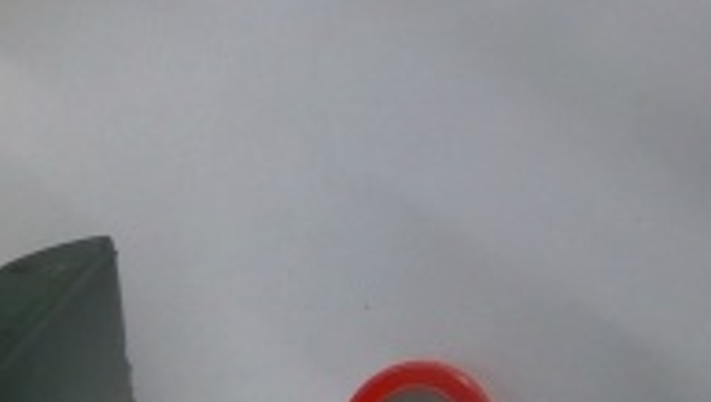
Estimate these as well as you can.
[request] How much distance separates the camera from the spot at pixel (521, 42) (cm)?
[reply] The spot at pixel (521, 42) sits 18.9 cm from the camera.
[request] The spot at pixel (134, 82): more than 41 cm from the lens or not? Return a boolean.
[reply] False
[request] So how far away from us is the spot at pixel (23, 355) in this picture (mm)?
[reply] Along the camera's viewing axis, the spot at pixel (23, 355) is 69 mm out.
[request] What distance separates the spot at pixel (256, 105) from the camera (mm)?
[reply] The spot at pixel (256, 105) is at a depth of 202 mm.
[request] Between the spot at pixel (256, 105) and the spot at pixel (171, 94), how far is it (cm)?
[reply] The 3D distance between the spot at pixel (171, 94) and the spot at pixel (256, 105) comes to 2.5 cm.
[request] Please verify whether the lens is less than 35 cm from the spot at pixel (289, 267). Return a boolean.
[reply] True
